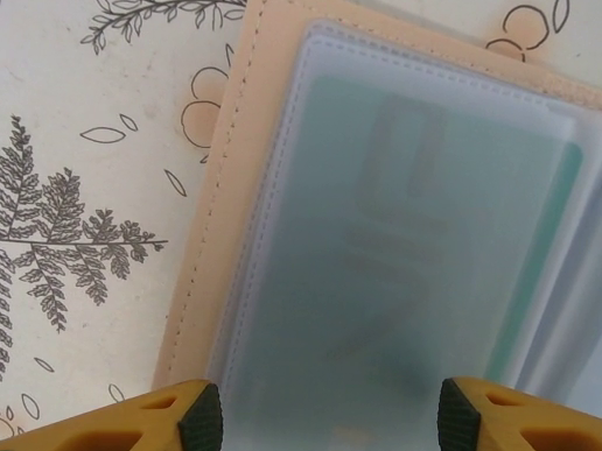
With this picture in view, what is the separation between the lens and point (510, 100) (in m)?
0.09

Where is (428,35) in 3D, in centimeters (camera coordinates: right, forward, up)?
(2.5, 9.0, 3.8)

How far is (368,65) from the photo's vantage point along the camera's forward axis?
90mm

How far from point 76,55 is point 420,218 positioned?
78 mm

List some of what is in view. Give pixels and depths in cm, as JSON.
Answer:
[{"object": "card holder", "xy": [245, 166], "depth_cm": 9.4}, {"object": "teal credit card", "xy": [420, 259], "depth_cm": 9.2}]

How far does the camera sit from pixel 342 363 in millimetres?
98

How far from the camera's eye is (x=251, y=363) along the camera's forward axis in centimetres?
10.0

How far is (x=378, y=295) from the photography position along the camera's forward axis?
94mm

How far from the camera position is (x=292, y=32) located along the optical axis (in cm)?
9.2

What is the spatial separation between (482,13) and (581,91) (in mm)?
25

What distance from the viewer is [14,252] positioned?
10.7cm

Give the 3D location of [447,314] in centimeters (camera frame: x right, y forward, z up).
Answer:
(3.1, 9.4, -1.8)

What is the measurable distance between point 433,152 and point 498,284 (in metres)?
0.03

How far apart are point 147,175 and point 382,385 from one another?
68 millimetres

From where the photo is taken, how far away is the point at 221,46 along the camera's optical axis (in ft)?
0.31
